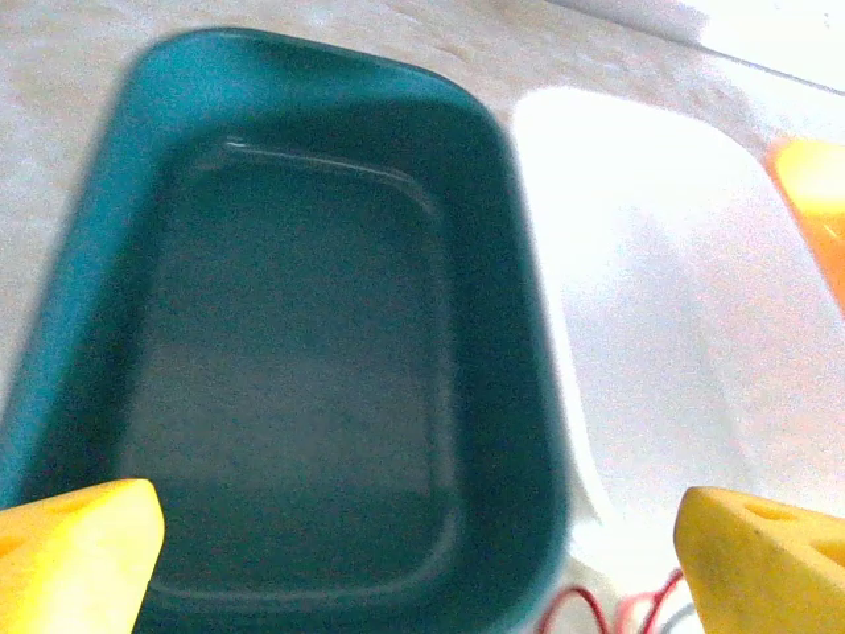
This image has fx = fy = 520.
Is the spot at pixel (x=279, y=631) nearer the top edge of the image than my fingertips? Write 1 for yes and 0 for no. 0
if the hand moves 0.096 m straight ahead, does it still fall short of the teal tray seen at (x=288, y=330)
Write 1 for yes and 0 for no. 1
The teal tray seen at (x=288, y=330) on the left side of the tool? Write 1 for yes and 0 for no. 1
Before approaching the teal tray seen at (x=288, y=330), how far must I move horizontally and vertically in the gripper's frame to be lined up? 0.058 m to the left, 0.035 m down
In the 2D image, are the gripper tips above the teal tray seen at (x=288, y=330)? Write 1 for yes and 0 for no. 0
